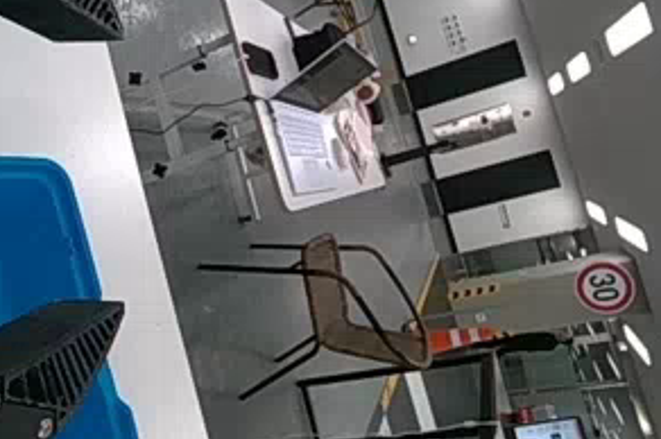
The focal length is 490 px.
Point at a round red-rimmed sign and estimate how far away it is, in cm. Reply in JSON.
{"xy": [603, 281], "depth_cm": 421.7}
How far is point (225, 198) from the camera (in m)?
2.311
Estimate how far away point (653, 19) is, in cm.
404.1
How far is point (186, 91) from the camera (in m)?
2.304
